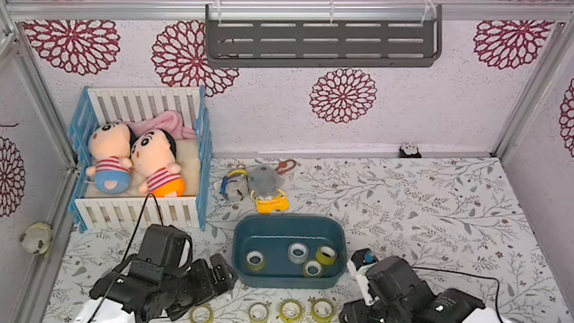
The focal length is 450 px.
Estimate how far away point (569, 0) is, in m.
0.960
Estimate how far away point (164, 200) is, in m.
1.024
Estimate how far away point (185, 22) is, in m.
0.996
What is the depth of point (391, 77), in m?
1.118
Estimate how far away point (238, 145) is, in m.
1.264
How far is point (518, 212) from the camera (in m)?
1.126
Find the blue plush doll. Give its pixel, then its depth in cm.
(111, 144), 107.4 cm
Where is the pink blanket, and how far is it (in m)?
(172, 121), 1.126 m
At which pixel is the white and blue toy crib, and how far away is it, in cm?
(145, 153), 104.7 cm
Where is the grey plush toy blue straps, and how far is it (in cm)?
(235, 184), 111.0 cm
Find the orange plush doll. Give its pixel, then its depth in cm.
(154, 152), 104.7 cm
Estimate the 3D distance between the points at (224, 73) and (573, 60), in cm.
78.6
